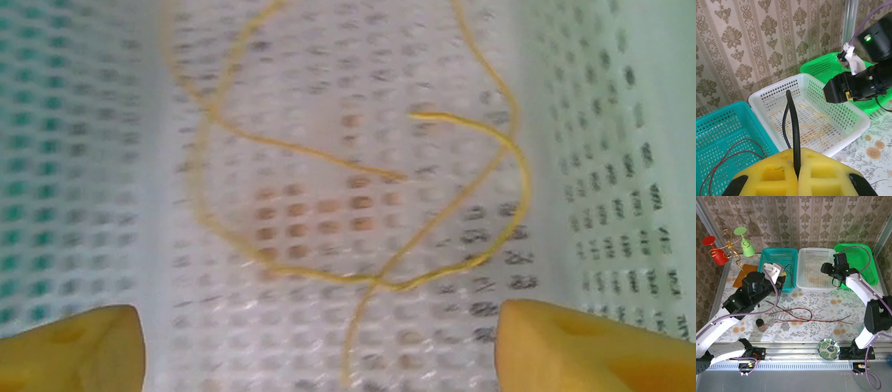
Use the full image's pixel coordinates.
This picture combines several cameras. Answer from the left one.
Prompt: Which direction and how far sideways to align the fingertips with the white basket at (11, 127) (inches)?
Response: left 5.2 inches

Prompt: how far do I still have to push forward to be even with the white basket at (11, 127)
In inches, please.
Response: 6.1 inches

